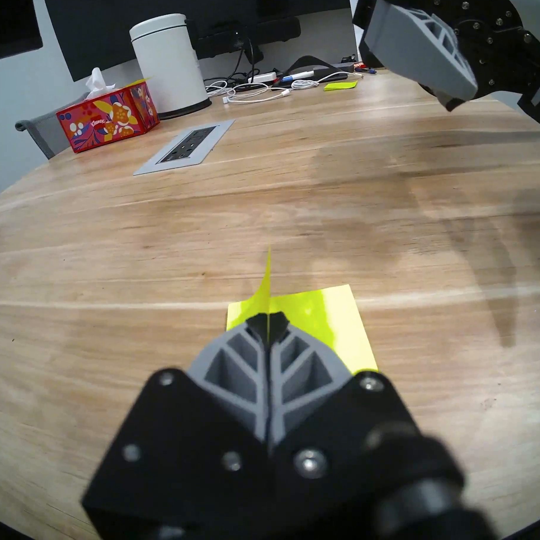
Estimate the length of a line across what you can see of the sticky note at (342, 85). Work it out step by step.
True span ≈ 8.0 cm
Edges: (324, 87), (356, 84)
Apparent span = √((356 − 324)² + (87 − 84)²) = 32 px
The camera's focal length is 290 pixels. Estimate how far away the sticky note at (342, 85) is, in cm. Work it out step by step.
Depth = focal length × true span / apparent span = 290 × 8.0 / 32 = 72.5 cm
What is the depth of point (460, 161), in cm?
28.1
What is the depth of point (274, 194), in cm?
29.8
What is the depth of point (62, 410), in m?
0.144
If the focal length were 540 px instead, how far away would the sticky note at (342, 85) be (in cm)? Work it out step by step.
Depth = focal length × true span / apparent span = 540 × 8.0 / 32 = 135.0 cm
